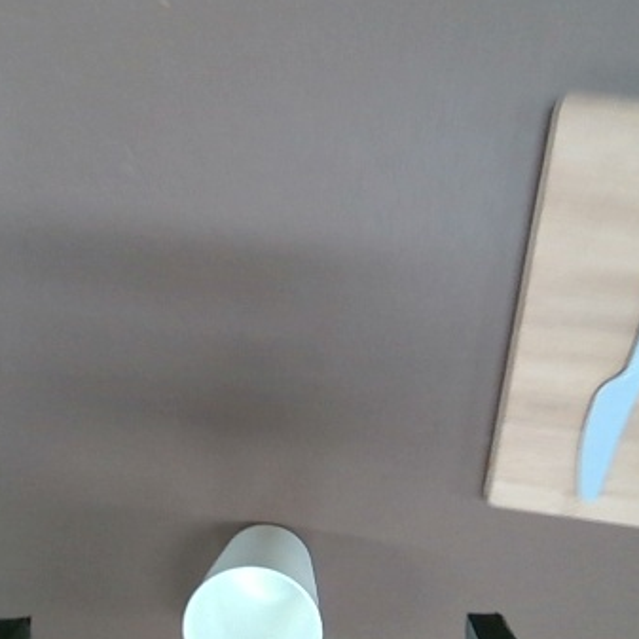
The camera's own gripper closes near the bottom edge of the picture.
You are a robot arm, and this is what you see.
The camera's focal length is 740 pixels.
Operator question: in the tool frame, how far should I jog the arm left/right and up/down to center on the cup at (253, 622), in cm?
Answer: 1.5 cm to the left; 14.0 cm down
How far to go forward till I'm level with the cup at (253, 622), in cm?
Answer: approx. 28.4 cm
